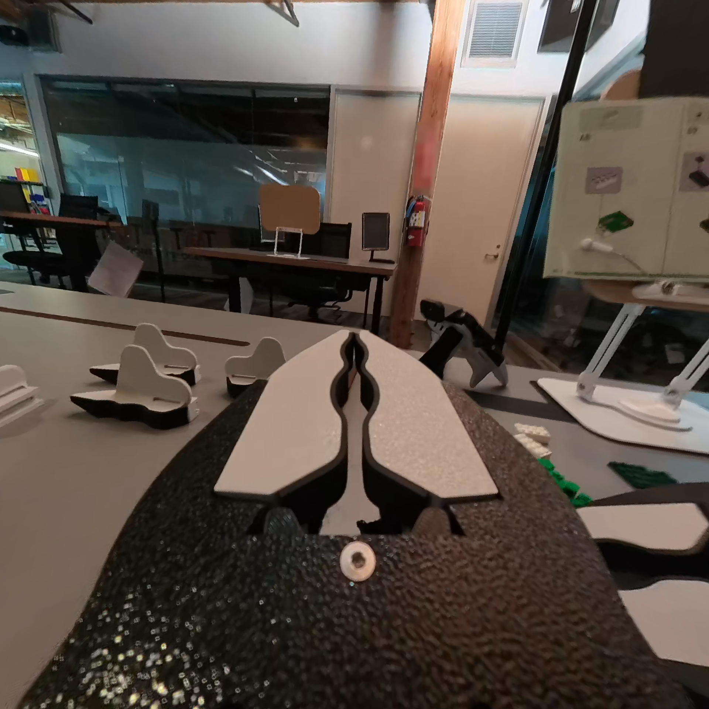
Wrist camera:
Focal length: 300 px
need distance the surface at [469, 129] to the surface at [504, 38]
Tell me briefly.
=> From the surface at [469, 129] to the surface at [504, 38] it is 0.71 meters.
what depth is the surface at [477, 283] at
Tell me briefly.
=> Relative to the camera, the surface at [477, 283] sits at a depth of 3.66 meters.
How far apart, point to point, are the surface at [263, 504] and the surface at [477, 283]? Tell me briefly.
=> Going straight from the surface at [263, 504] to the surface at [477, 283] covers 4.01 meters.
